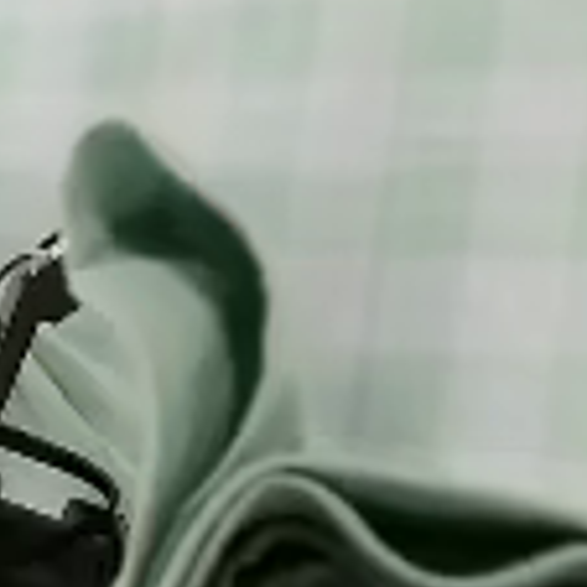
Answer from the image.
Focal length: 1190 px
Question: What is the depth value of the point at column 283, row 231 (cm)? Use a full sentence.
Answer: Seen from the camera, the point at column 283, row 231 lies at a depth of 53.6 centimetres.

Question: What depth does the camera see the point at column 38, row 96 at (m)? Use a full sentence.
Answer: The point at column 38, row 96 sits 0.598 metres from the camera.

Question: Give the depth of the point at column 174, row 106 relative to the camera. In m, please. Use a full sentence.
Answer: Seen from the camera, the point at column 174, row 106 lies at a depth of 0.571 metres.

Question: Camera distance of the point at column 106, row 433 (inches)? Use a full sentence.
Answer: In this image, the depth of the point at column 106, row 433 is roughly 21.0 inches.

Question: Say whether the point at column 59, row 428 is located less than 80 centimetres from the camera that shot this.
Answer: Yes

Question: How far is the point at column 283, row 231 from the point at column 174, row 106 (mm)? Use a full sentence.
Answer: The 3D distance between the point at column 283, row 231 and the point at column 174, row 106 comes to 87 millimetres.

